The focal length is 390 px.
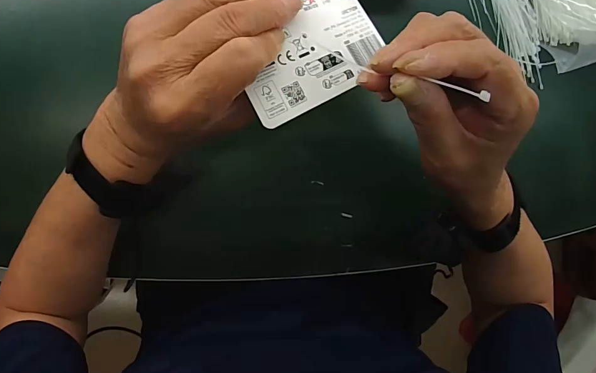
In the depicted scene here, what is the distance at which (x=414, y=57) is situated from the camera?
0.171 metres

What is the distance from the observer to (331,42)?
0.222 m

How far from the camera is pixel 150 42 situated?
0.173m

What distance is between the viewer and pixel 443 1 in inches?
14.04

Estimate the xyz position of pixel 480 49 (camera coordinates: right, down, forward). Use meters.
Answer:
(0.090, -0.059, 0.161)

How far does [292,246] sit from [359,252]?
6.6cm

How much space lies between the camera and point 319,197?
1.197 ft

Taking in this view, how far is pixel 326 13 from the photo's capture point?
0.732 ft

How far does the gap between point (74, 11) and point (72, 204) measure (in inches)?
8.19

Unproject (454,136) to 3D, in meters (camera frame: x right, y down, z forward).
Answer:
(0.086, -0.024, 0.198)

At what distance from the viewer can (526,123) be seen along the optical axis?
7.26 inches

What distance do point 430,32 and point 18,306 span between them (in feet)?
1.195

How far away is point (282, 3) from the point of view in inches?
7.78

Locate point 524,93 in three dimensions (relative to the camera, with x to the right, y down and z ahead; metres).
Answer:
(0.122, -0.042, 0.173)

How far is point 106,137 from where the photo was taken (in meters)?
0.230
